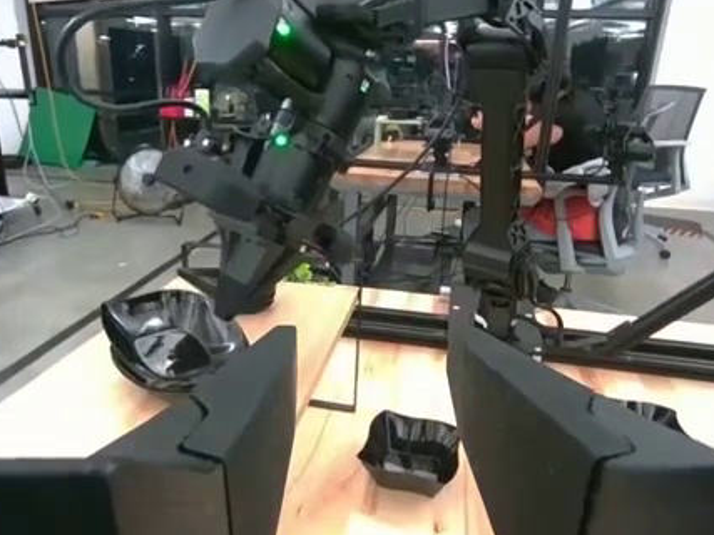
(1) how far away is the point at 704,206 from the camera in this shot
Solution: 14.2 ft
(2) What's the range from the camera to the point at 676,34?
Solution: 12.9 ft
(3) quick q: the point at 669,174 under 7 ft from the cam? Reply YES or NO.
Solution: NO
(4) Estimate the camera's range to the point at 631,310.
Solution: 9.2 ft
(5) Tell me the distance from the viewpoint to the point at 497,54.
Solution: 1.9 ft
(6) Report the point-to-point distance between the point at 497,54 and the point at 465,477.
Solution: 1.4 ft
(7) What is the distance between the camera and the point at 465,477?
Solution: 1.7 ft
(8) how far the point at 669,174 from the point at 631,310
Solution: 3.7 ft
